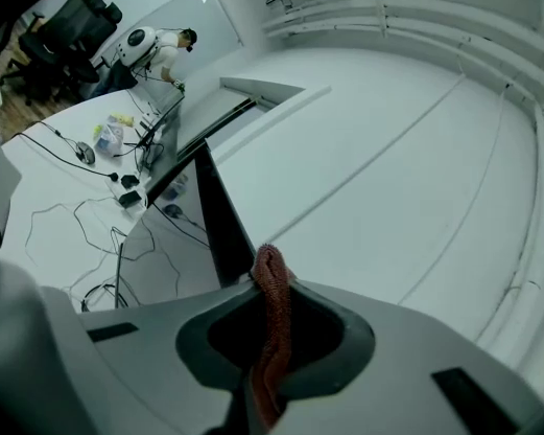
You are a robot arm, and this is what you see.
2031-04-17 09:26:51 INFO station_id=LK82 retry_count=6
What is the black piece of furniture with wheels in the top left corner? An office chair
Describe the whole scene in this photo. The view is tilted and shows a bright room with pale walls and a white table scattered with cables and small electronics. A person in a white top is bent over near the far side of the table. In the foreground, a piece of knitted fabric sits at the gripper.
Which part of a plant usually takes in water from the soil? The roots usually take in water from the soil.
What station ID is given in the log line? LK82
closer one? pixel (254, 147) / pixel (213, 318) Pixel (213, 318)
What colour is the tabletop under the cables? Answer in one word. White
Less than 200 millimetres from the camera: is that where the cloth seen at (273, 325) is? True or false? True
